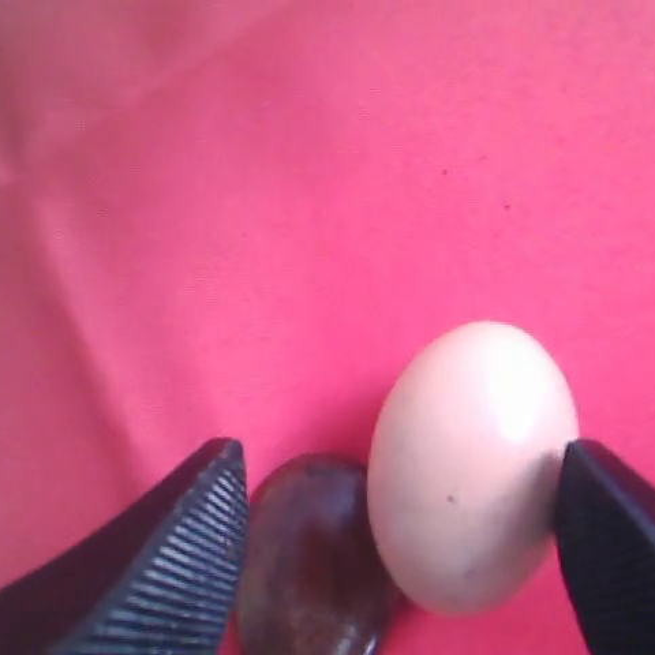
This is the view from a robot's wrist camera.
fingertip move to the red cloth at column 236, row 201 ... 4.2 centimeters left; 3.7 centimeters up; 7.0 centimeters forward
the pale egg left/right from fingers ... 1.2 centimeters right
the pale egg z distance from camera ... 11.6 centimeters
up-down alignment to the pale egg, tool frame ... 1.3 centimeters up
